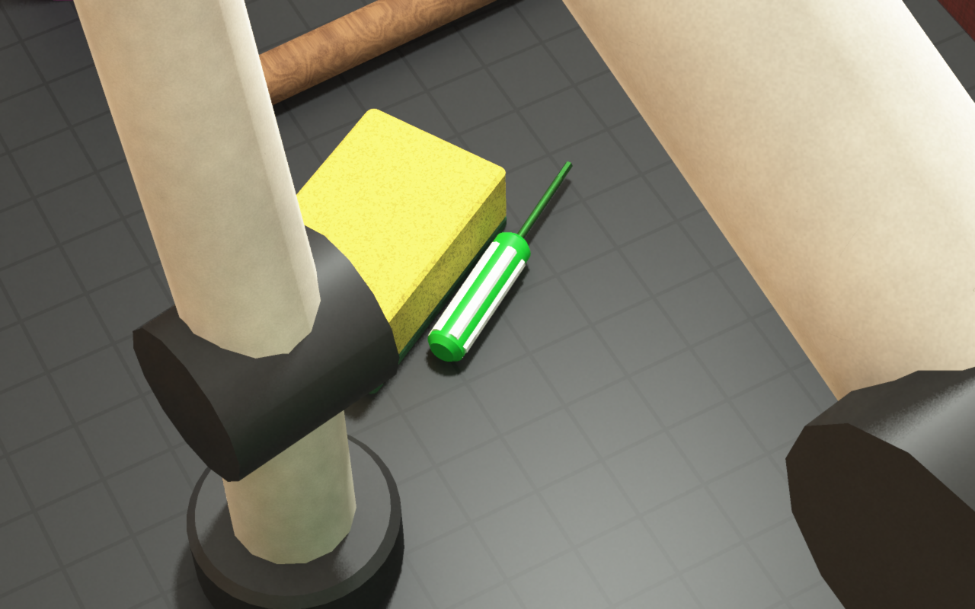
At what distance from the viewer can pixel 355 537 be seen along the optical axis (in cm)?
94.0

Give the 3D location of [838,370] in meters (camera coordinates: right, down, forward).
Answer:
(0.063, 0.012, 0.420)

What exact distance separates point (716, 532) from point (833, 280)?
57.7 centimetres

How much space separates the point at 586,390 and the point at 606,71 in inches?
7.39

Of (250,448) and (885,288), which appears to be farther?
(250,448)

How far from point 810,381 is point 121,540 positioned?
0.31 m

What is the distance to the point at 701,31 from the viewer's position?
0.41 meters

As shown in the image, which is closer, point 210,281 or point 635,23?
point 635,23

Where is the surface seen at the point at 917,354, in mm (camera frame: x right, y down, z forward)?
(75, 9, 407)

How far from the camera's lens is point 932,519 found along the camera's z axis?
396 mm

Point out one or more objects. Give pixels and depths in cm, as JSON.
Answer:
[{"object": "screwdriver", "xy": [486, 286], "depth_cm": 103.3}]

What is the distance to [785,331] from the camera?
103.8 centimetres

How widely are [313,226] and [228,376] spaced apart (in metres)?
0.22

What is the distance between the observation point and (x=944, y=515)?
0.39 metres

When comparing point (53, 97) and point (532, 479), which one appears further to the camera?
point (53, 97)

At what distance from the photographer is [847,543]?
0.43 m

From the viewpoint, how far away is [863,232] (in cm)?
40.7

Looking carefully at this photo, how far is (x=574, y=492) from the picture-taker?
0.99 metres
